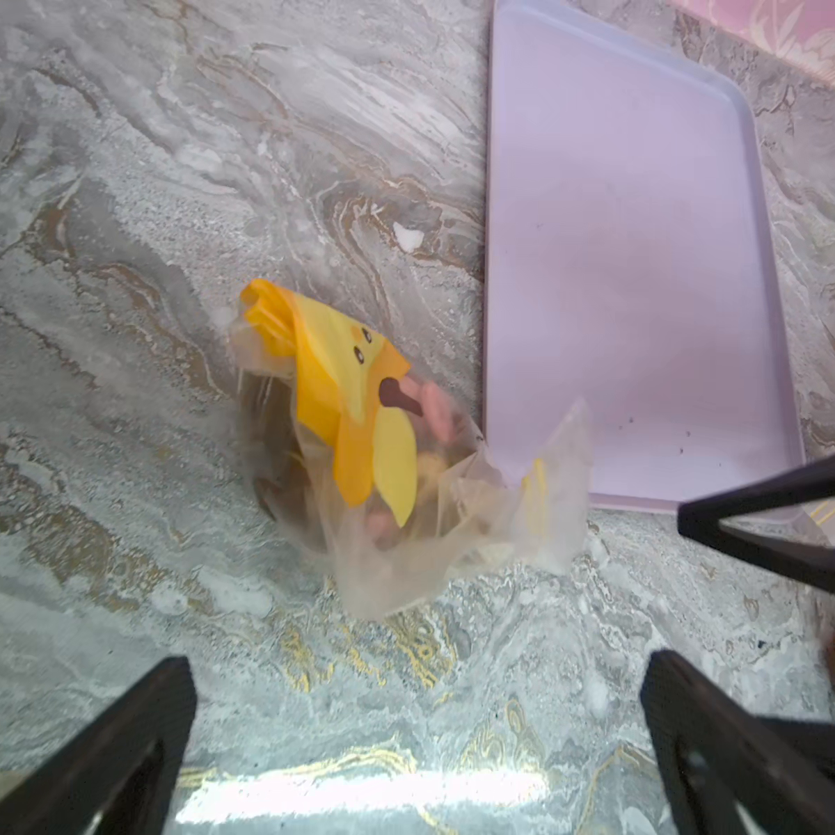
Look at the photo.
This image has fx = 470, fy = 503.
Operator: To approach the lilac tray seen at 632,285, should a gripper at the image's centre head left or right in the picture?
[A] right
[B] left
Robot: [A]
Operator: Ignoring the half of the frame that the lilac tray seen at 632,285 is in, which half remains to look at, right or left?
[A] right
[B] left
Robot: [B]
